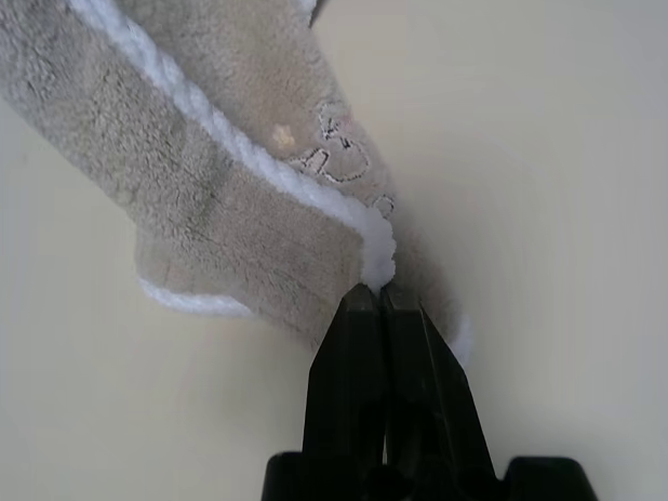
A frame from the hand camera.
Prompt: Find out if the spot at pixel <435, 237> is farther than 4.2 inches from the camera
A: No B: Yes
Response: B

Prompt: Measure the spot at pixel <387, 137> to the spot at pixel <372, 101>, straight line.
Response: 0.8 inches

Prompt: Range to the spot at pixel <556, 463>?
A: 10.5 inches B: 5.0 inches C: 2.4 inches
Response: C

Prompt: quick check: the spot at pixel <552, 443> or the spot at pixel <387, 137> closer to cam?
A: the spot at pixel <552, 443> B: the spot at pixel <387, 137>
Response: A

